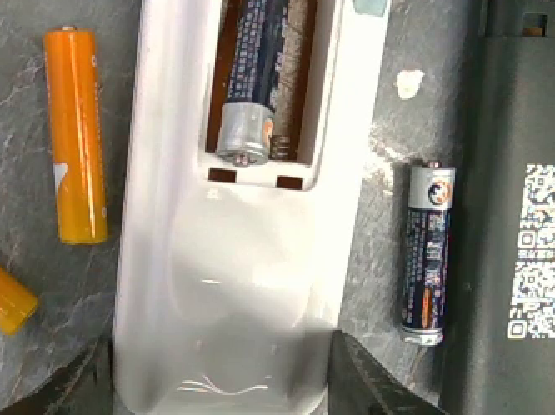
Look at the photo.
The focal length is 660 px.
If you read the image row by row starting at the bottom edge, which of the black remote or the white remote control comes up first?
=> the white remote control
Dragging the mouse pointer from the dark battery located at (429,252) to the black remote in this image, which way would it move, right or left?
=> right
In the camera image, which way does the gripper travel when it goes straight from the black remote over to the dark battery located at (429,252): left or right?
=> left
